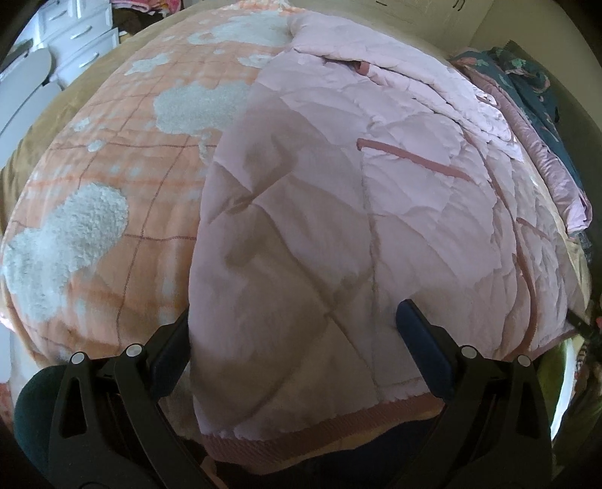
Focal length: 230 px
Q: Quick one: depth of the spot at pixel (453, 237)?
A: 13.8 cm.
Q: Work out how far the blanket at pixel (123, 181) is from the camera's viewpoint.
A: 12.6 cm.
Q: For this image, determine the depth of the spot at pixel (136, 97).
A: 16.6 cm.
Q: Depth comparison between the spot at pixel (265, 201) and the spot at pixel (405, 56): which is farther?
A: The spot at pixel (405, 56).
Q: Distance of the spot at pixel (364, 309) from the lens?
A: 10.7 cm.
